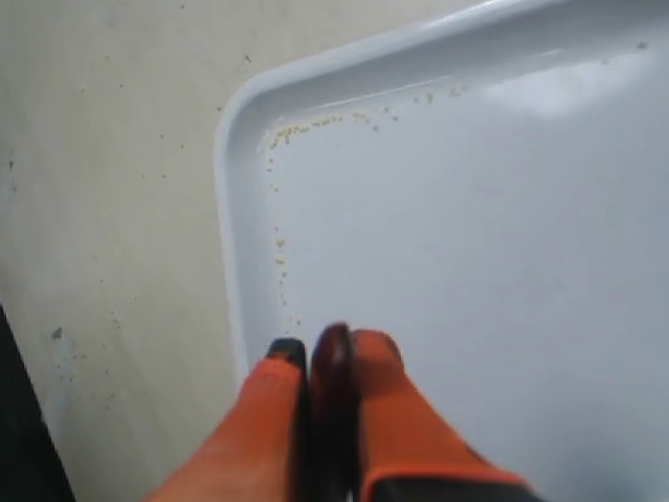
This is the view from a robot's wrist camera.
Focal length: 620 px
From where this photo was taken, how far away is the point at [263, 171] in inches? The distance from the camera to the point at [263, 171] is 8.9 in.
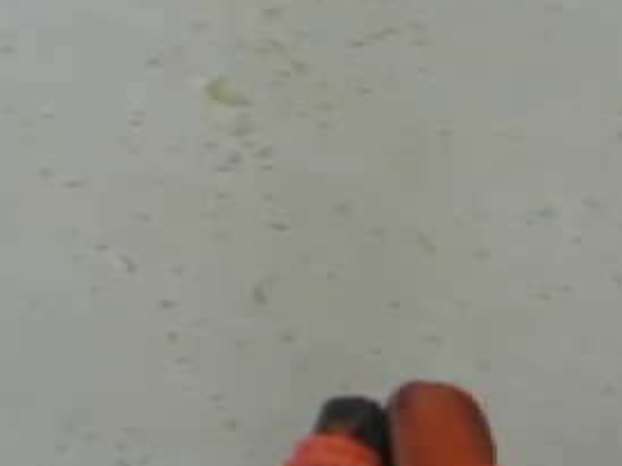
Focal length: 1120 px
From where this photo was taken, how far away is the point at [32, 87] in inches? The distance from the camera to the point at [32, 87] is 11.5 in.
